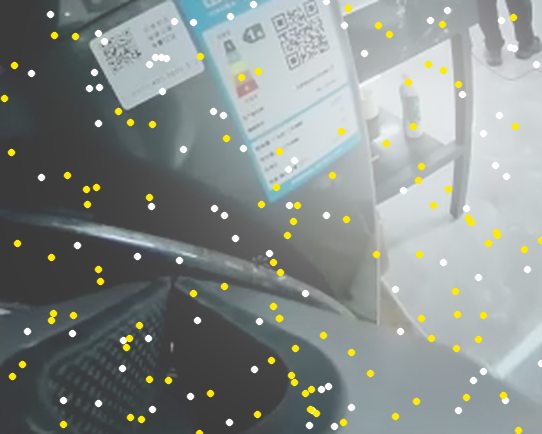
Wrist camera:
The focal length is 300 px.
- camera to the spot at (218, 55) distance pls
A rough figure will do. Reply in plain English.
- 109 millimeters.
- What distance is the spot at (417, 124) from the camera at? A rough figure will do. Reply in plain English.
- Close to 926 millimeters.
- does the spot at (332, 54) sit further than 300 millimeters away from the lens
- No
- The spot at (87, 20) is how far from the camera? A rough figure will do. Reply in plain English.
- Its depth is about 79 millimeters.
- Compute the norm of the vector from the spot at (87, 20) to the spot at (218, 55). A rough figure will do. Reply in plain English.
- I'd say 56 millimeters.
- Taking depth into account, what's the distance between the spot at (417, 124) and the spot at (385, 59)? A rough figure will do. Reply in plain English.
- About 409 millimeters.
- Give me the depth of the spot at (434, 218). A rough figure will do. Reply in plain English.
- Around 1186 millimeters.
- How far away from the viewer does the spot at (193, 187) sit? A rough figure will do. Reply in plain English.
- That's 139 millimeters.
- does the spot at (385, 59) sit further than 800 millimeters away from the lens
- No
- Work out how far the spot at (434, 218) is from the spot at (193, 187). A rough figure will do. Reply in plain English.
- roughly 1247 millimeters
